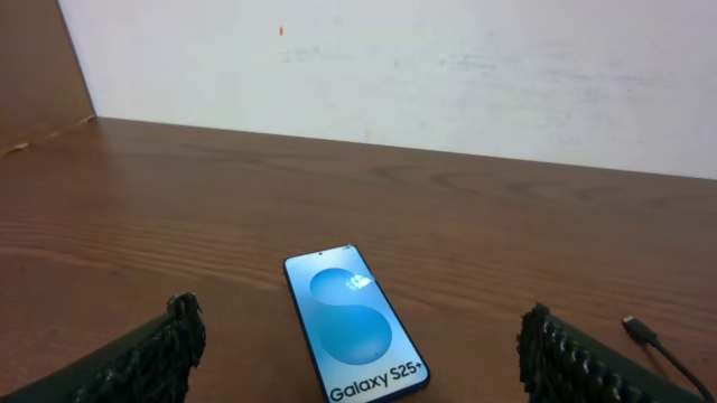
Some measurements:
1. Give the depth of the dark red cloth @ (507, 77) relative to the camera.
Dark red cloth not found
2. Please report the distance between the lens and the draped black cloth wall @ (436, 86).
Not found
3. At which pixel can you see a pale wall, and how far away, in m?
(449, 67), 0.535 m
